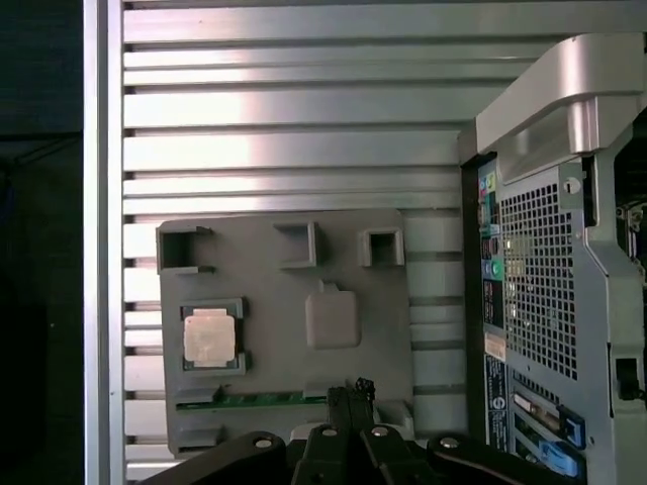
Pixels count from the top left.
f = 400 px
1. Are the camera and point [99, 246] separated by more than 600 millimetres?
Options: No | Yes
No
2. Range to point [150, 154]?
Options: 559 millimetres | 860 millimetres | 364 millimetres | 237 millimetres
364 millimetres
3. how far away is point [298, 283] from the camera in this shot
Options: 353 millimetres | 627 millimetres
353 millimetres
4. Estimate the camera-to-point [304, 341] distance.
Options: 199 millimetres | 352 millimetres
352 millimetres
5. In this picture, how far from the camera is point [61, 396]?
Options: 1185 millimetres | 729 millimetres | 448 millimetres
1185 millimetres
